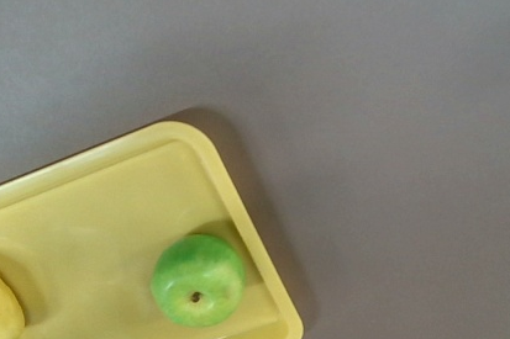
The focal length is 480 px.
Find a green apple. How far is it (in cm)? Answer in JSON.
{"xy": [199, 273], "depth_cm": 39.6}
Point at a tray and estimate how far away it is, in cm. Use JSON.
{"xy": [75, 233], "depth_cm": 44.5}
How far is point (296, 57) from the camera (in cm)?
38.5
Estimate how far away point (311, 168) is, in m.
0.430
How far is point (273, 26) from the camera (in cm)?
37.4
